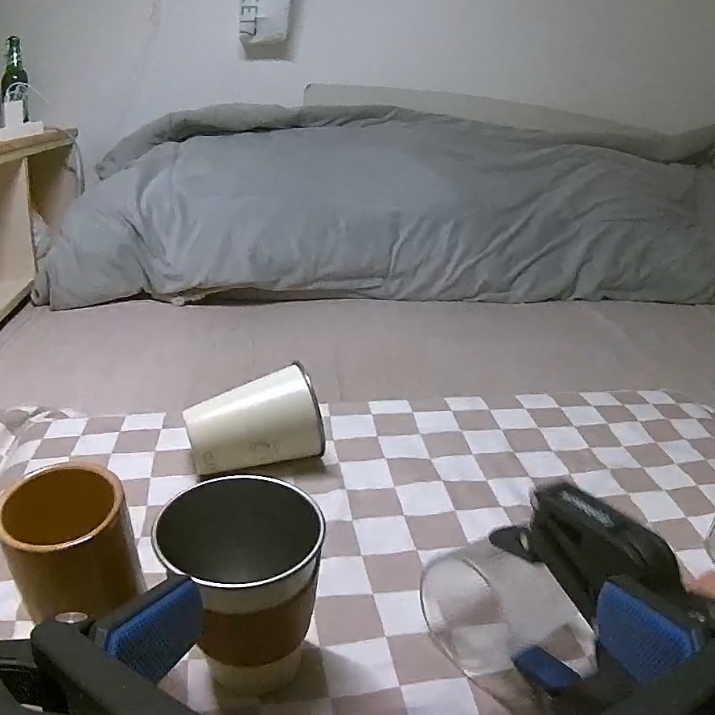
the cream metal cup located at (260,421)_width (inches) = 2.6
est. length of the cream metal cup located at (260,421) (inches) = 4.2
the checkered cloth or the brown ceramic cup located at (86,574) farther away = checkered cloth
